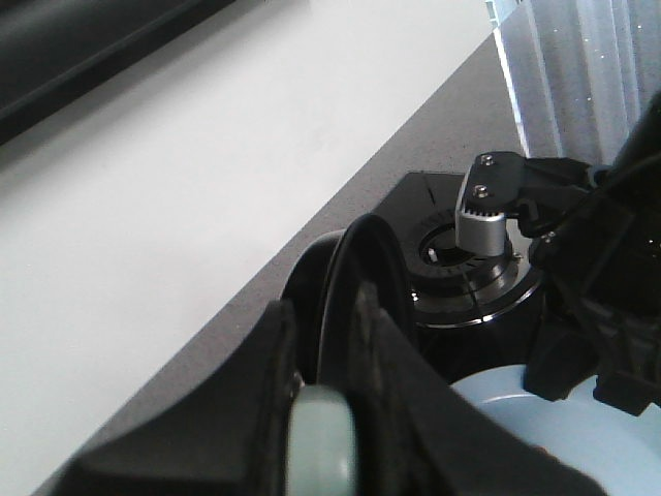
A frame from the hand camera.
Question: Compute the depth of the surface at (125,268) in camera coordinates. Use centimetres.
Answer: Depth: 55.8 cm.

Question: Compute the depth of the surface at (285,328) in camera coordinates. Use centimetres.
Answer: Depth: 10.9 cm.

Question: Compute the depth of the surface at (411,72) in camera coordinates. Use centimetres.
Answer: Depth: 86.0 cm.

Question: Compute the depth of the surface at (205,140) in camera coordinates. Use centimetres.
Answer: Depth: 60.3 cm.

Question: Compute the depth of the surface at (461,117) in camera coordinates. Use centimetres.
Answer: Depth: 81.2 cm.

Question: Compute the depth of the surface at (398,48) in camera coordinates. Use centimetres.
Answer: Depth: 82.6 cm.

